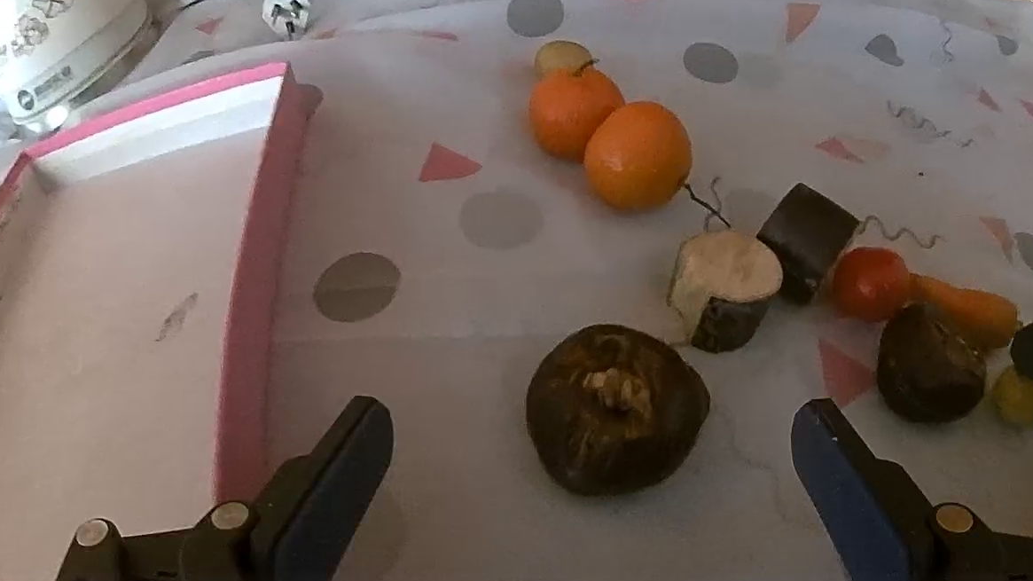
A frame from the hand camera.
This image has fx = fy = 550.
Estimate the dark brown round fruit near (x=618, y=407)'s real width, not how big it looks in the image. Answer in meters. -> 0.045 meters
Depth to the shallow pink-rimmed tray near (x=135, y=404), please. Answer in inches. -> 5.0 inches
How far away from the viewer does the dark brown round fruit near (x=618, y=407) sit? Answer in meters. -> 0.126 meters
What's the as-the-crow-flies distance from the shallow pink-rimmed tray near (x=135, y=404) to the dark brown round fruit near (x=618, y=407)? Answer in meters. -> 0.158 meters
